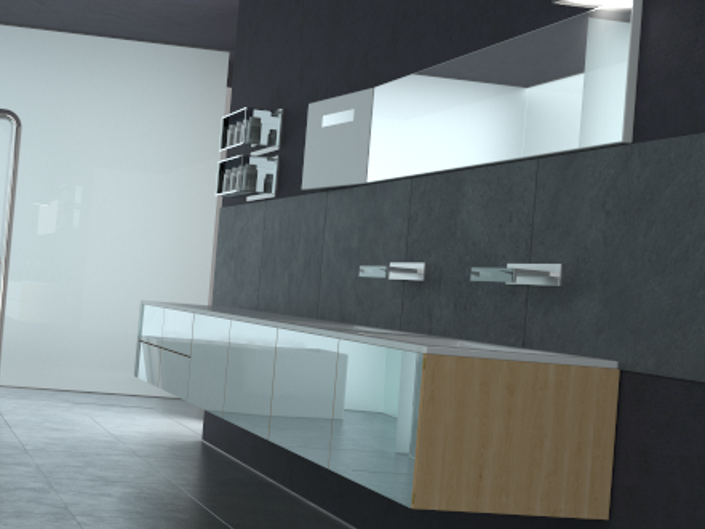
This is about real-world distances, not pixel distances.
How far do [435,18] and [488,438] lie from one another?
2845mm

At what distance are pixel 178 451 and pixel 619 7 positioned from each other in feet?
19.5

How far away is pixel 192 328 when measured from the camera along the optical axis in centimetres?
846

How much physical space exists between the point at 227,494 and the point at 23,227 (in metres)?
6.90

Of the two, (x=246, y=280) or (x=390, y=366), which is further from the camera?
(x=246, y=280)

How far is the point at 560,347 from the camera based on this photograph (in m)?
5.58

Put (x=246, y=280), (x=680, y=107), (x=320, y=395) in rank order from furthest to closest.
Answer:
1. (x=246, y=280)
2. (x=320, y=395)
3. (x=680, y=107)

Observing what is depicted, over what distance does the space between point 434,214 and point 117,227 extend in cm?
844

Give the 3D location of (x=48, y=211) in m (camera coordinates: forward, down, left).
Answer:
(14.63, -0.55, 3.18)

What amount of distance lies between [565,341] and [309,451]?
122cm

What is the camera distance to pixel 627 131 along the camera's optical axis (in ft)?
17.2

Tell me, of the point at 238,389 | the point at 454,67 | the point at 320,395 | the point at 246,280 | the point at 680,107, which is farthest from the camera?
the point at 246,280

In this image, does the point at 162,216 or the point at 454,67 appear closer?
the point at 454,67

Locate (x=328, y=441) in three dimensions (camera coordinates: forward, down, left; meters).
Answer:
(5.83, 0.72, 0.10)

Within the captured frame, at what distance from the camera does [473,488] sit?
499 cm

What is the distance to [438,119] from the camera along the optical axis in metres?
6.92

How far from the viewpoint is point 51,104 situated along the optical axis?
48.0ft

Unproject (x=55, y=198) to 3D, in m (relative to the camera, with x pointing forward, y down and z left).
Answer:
(14.64, -0.69, 3.11)

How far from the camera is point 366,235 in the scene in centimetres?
783

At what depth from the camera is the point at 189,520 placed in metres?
7.38

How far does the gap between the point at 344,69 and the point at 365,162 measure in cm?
88

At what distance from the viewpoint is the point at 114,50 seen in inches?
584

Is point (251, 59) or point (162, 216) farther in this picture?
point (162, 216)
